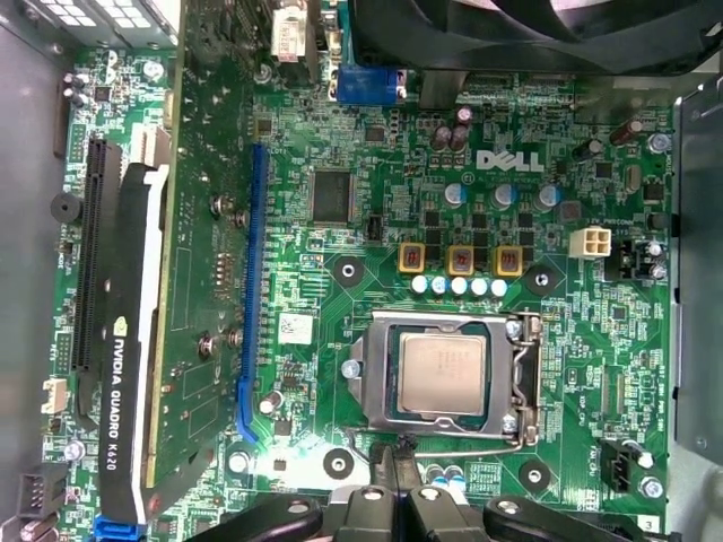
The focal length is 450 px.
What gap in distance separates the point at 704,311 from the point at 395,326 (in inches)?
4.56

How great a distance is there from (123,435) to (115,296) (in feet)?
0.109

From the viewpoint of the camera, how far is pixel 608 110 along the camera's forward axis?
6.69 inches

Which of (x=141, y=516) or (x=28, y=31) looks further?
(x=28, y=31)

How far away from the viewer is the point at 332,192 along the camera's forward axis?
17.8 centimetres

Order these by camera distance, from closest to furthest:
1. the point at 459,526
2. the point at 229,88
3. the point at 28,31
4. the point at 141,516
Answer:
the point at 459,526, the point at 141,516, the point at 229,88, the point at 28,31

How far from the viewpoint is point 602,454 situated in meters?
0.168

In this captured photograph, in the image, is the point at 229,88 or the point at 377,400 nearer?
the point at 229,88

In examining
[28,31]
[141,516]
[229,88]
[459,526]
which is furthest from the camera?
[28,31]

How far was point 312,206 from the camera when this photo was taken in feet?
0.585

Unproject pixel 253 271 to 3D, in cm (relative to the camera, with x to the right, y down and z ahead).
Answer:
(-4.0, -0.2, 16.9)

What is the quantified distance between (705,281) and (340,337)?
0.457 ft

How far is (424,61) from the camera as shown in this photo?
0.124 metres

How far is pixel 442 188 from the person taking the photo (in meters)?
0.177

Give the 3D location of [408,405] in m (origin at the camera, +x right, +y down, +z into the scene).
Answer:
(0.018, 0.049, 0.169)

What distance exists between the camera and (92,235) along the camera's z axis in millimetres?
171

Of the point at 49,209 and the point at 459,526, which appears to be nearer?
the point at 459,526

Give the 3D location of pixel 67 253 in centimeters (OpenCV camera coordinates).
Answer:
(-11.8, -1.0, 17.9)

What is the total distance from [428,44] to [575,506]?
17.0 centimetres

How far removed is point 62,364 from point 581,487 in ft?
0.684

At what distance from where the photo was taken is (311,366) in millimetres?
175

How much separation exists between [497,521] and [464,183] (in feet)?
0.401

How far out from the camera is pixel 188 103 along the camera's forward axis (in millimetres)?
112
